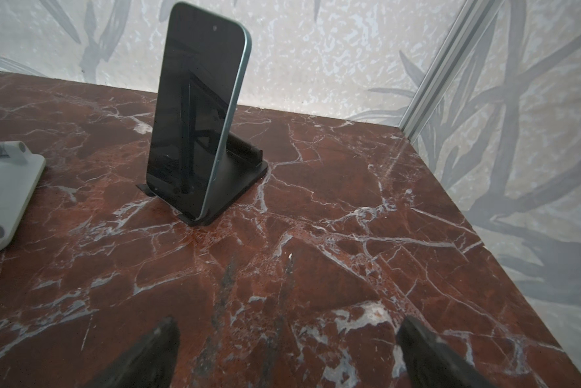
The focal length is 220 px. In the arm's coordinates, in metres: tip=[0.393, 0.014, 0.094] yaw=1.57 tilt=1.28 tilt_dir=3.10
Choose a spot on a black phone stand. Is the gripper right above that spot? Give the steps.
Black phone stand: at (242, 168)
Where the gripper would land: (266, 373)
Gap right in the picture ≈ -0.041 m
Gap up in the picture ≈ 0.190 m
Picture right, in the arm's axes = (cos(yaw), sin(yaw)) = (cos(1.57), sin(1.57)) = (0.001, 1.000)
Picture up, in the arm's axes = (-sin(yaw), cos(yaw)) = (-1.000, 0.001)
Move = gap right × picture right + gap up × picture up = -0.041 × (0.001, 1.000) + 0.190 × (-1.000, 0.001) = (-0.190, -0.041) m
New position = tip + move = (0.393, 0.014) + (-0.190, -0.041) = (0.203, -0.027) m
Length of the move = √((-0.190)² + (-0.041)²) = 0.194 m
Lined up (within 0.02 m)? 0.194 ≥ 0.02, so no
